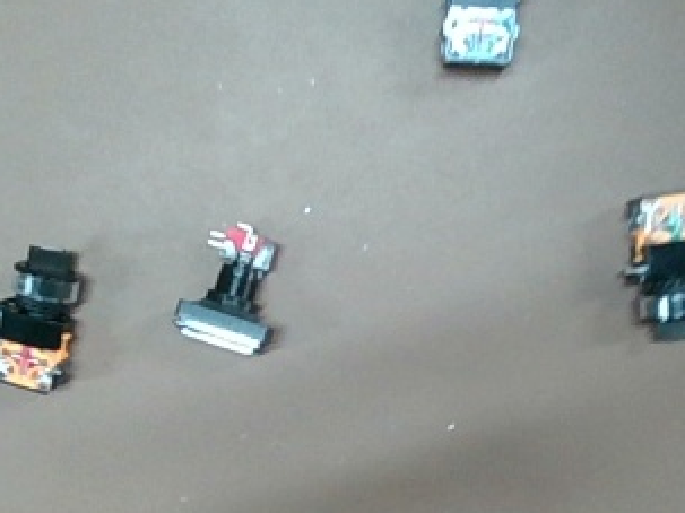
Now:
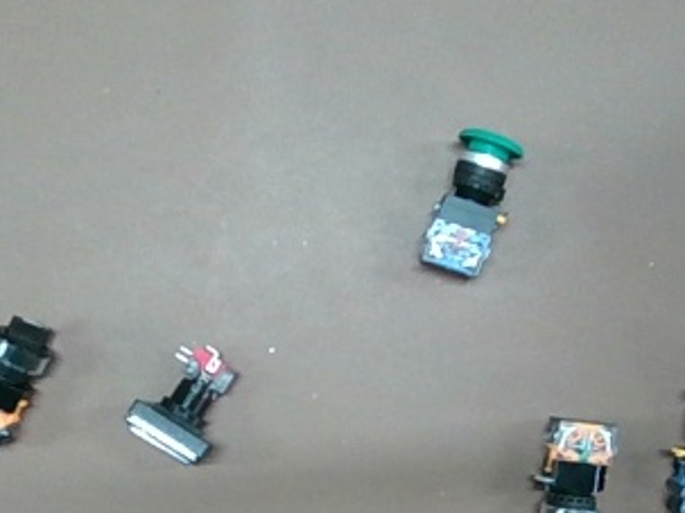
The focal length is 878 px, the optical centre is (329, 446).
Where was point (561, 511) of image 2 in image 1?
[664, 300]
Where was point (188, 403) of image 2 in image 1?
[235, 289]
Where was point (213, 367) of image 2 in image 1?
[251, 244]
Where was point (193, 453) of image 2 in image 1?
[254, 340]
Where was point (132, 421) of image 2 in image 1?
[182, 324]
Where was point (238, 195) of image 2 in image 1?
[226, 48]
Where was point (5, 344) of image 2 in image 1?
[30, 278]
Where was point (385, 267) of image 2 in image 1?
[406, 83]
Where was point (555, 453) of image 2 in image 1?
[642, 238]
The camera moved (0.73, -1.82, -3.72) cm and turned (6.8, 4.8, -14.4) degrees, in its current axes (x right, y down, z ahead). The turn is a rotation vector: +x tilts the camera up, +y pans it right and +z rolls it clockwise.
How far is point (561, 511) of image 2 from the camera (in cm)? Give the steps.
Match in image 1: (664, 300)
Lens distortion: small
With the camera's turn undone = (664, 300) rotated by (-6.8, -4.8, 14.4) degrees = (593, 483)
Disparity in x = 593 - 561 = 32 px
Pixels from centre = 593 - 329 = 264 px
Depth = (focal length * move right - pixels from centre * move ahead) / disparity = (878 * 0.73 - 264 * (-3.72)) / 32 = (640.94 - (-982.08)) / 32 = 1623.02 / 32 = 50.7 cm
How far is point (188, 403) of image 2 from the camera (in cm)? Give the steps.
Match in image 1: (235, 289)
Lens distortion: small
With the camera's turn undone = (235, 289) rotated by (-6.8, -4.8, 14.4) degrees = (192, 365)
Disparity in y = 365 - 403 = -38 px
Pixels from centre = 365 - 446 = -81 px
Depth = (focal length * move down - pixels from centre * move ahead) / disparity = (878 * (-1.82) - (-81) * (-3.72)) / (-38) = (-1597.96 - 301.32) / (-38) = -1899.28 / (-38) = 50.0 cm
